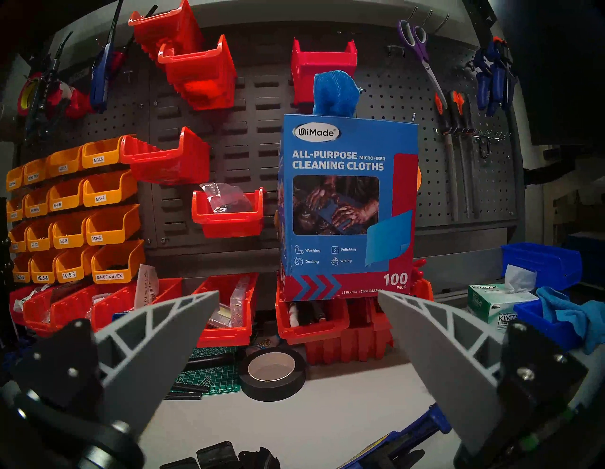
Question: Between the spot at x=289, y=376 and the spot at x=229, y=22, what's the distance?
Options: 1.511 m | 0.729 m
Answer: 0.729 m

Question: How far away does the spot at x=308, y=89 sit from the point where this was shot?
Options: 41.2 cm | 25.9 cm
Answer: 41.2 cm

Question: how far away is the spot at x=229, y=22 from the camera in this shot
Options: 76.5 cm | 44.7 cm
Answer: 44.7 cm

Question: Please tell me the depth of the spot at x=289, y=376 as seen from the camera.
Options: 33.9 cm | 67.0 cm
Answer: 33.9 cm

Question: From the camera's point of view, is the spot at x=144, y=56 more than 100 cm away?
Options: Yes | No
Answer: No

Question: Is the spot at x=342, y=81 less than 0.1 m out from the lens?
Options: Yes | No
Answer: No

